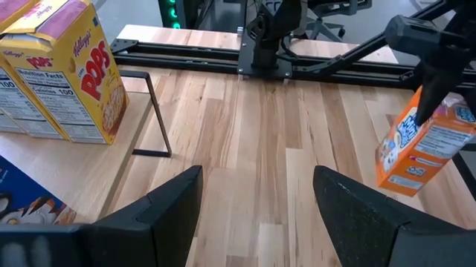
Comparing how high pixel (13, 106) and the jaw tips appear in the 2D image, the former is higher.
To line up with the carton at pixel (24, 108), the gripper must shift left.
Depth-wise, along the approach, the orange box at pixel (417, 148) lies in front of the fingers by 14.6 centimetres.
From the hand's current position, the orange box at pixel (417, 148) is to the right.
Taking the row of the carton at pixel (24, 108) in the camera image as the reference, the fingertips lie below it.
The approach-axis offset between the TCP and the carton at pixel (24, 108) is 11.7 centimetres.
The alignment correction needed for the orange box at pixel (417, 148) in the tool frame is 18.5 centimetres to the right and 4.8 centimetres down.
